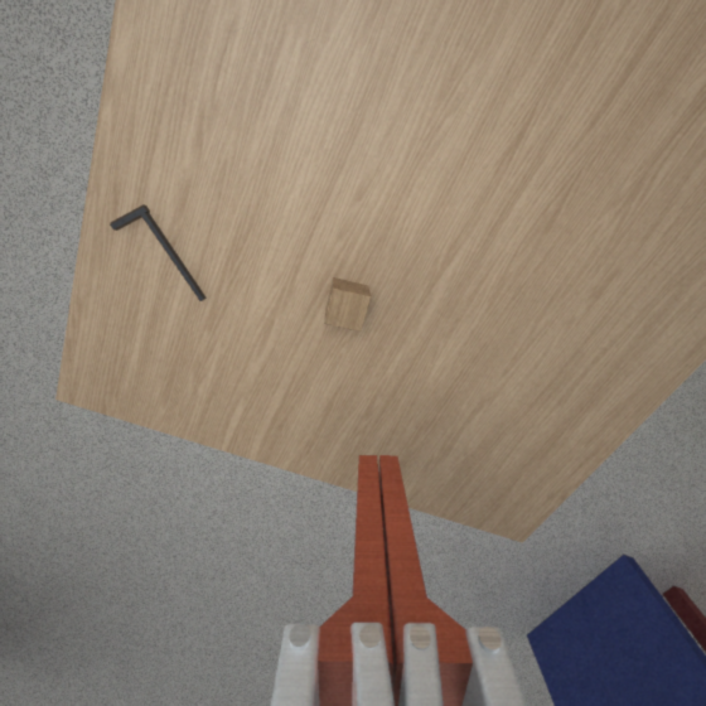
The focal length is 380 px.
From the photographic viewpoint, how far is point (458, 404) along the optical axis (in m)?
0.414

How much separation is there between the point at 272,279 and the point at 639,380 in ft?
1.309

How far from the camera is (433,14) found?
0.260 meters

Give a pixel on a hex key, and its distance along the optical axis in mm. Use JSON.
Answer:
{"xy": [162, 240], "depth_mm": 315}

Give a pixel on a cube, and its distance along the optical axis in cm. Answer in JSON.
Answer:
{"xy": [347, 304], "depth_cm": 32.0}

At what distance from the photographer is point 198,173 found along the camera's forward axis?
299mm

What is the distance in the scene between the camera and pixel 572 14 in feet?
0.865

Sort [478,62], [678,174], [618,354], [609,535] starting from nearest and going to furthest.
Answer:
[478,62] < [678,174] < [618,354] < [609,535]

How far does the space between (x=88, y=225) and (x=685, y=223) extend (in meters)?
0.510

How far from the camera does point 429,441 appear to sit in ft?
1.434

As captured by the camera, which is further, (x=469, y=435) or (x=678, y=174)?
(x=469, y=435)

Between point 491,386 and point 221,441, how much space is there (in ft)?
0.989

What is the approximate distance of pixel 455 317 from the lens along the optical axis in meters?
0.366

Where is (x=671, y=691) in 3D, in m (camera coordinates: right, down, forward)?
(1.227, 1.304, 1.464)

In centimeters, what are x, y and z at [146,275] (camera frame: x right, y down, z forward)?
(-18.1, -6.8, 33.5)

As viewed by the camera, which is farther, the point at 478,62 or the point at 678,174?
the point at 678,174

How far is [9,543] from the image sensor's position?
5.202 ft

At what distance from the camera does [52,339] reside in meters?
1.172

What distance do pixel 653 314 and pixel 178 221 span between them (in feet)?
1.478
